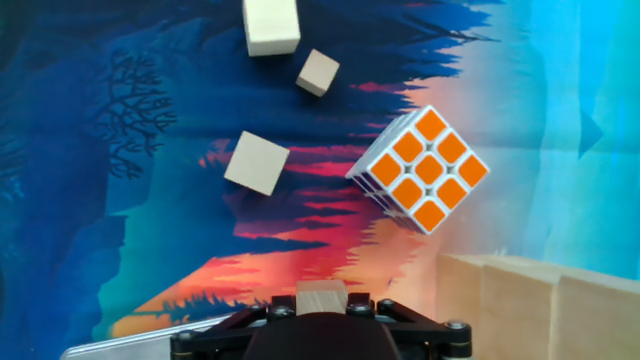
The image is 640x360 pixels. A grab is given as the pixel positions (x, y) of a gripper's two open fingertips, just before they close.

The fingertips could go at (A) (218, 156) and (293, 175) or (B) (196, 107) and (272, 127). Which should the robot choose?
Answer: A

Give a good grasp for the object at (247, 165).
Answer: [[217, 148], [292, 182]]

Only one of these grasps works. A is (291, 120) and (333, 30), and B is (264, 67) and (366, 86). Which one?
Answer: A

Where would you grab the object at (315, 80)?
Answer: [[283, 116], [349, 38]]

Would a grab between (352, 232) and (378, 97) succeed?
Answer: No

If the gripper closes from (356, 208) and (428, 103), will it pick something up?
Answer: Yes

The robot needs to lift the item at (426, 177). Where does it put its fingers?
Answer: [[392, 237], [412, 104]]

